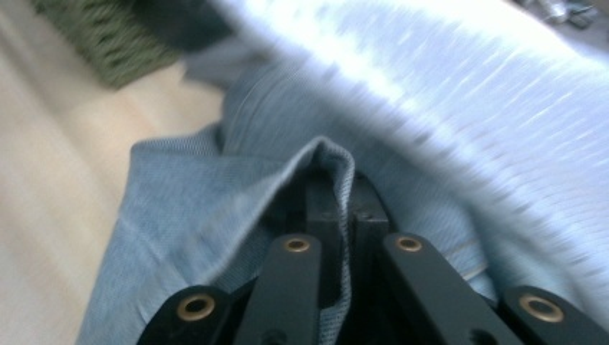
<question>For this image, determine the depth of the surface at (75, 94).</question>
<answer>199 mm</answer>
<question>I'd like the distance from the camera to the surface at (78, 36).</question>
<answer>182 mm</answer>
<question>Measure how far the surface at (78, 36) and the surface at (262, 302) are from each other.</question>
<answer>206 mm</answer>
